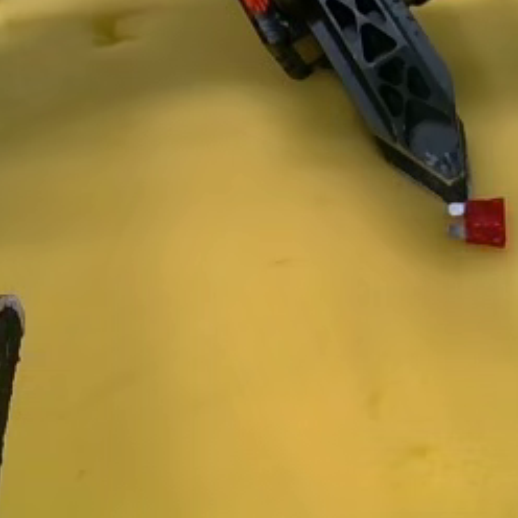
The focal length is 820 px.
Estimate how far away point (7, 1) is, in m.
0.363
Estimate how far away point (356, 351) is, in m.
0.251
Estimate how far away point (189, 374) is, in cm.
24.6
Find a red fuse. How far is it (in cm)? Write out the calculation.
Pixel: (479, 220)
Edges: (452, 223), (504, 223)
Span in the image = 504 − 452 = 52 px
True span ≈ 1.6 cm
Depth = focal length × true span ÷ span in the image = 820 × 1.6 ÷ 52 = 25.2 cm
